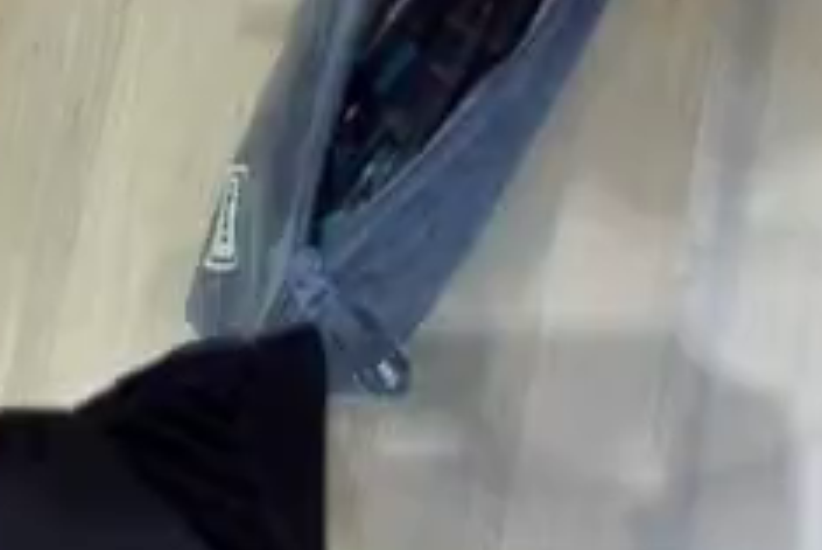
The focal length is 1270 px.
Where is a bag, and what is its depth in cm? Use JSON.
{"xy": [344, 271], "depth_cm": 39.9}
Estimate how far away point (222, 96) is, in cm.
50.1
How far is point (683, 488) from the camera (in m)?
0.465
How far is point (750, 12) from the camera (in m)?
0.489
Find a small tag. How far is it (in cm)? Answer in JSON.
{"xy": [218, 257], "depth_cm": 45.1}
